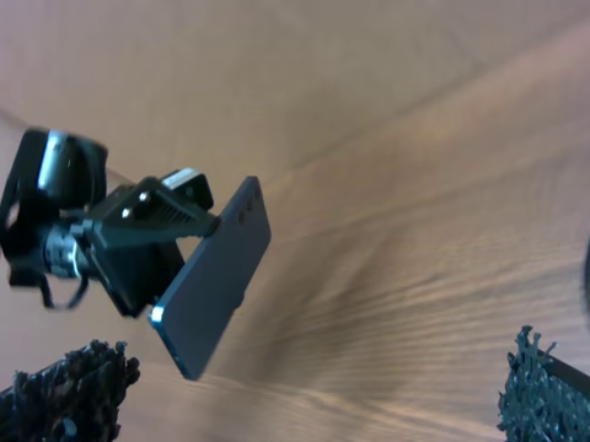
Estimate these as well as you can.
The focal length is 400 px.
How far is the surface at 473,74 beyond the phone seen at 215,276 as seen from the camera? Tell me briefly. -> By about 16.6cm.
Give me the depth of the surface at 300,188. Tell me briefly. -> Approximately 67.5cm.
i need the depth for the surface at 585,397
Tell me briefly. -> Estimated at 6.7cm.
